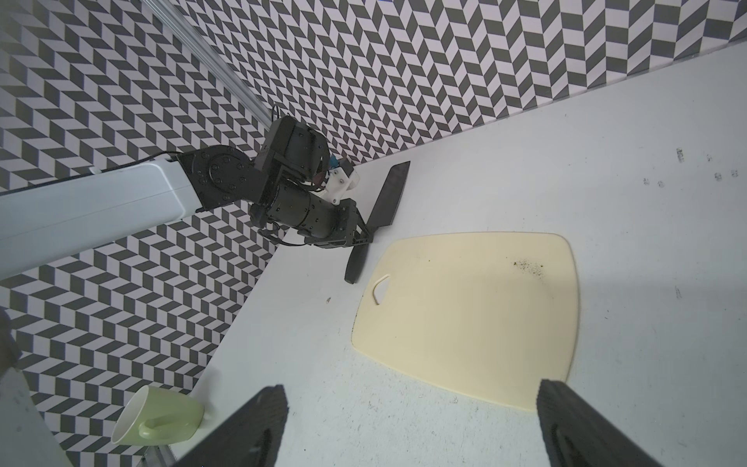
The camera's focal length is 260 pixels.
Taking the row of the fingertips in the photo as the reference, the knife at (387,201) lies above it.
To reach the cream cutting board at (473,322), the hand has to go right.
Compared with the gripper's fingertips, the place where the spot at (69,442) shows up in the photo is lower.
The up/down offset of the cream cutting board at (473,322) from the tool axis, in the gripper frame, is 0.126m down.
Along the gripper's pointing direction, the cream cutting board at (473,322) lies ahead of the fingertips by 0.167m.
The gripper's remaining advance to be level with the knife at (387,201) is 0.426m.
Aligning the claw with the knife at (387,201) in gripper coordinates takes 0.010m right and 0.082m down.
